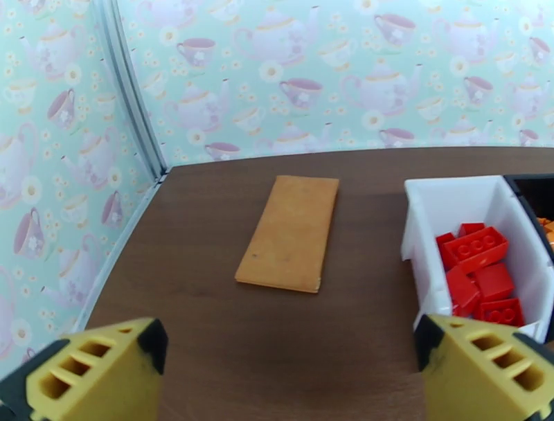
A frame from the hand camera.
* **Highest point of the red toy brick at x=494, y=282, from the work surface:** 0.035 m.
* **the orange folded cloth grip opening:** 0.082 m.
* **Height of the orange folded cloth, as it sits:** 0.022 m.
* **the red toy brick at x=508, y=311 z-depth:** 0.184 m.
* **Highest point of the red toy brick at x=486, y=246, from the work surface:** 0.052 m.
